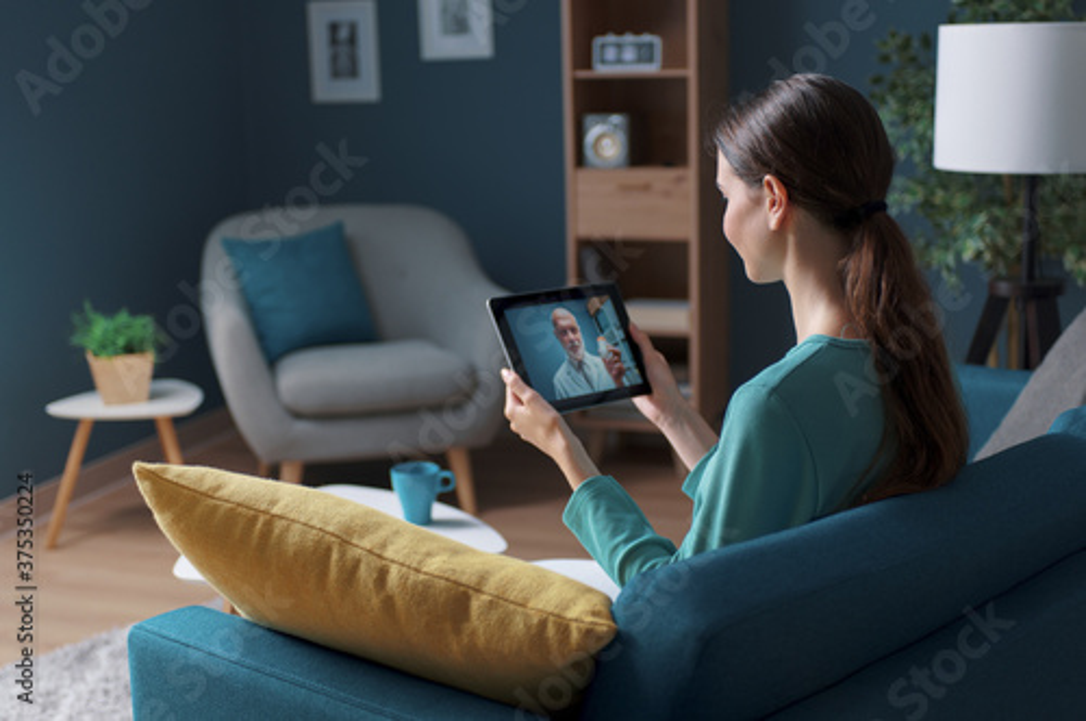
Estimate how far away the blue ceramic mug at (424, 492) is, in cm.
271.9
